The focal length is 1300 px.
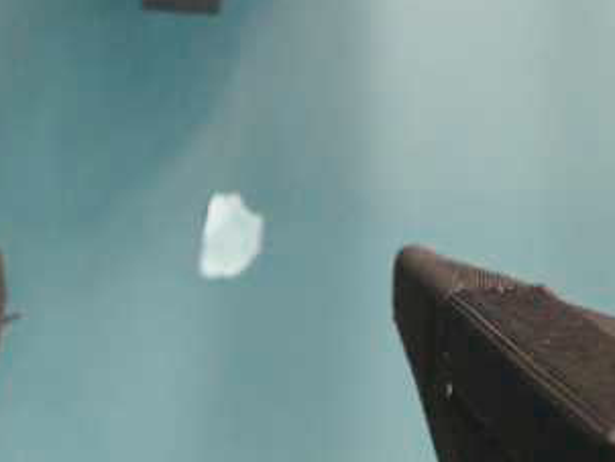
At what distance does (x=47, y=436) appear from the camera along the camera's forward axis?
0.263 m

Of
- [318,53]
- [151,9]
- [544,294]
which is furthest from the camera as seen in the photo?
[318,53]

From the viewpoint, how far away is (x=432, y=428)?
15.4 cm

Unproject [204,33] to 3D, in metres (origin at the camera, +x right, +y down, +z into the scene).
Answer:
(-0.023, -0.045, 0.292)

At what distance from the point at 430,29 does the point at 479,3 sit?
0.014m

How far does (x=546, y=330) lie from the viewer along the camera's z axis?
0.127 metres

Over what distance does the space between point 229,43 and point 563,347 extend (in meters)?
0.183

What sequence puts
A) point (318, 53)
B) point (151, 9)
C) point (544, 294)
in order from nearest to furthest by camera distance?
point (544, 294) < point (151, 9) < point (318, 53)

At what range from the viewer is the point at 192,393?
0.270 meters

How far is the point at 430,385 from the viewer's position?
154 mm

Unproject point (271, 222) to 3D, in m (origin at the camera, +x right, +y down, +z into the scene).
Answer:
(-0.008, -0.002, 0.282)

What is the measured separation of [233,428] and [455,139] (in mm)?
82

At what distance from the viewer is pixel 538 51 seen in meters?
0.301

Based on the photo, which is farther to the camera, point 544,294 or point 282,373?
point 282,373

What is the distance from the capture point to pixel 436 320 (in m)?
0.150

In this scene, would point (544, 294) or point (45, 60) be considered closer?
point (544, 294)

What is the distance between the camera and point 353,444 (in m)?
0.271

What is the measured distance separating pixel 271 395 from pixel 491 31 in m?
0.099

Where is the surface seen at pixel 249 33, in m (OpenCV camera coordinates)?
(-0.013, -0.045, 0.294)

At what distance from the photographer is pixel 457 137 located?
29.3 centimetres

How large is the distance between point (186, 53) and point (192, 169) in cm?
2.8

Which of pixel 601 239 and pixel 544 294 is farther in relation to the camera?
pixel 601 239

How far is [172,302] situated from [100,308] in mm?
15
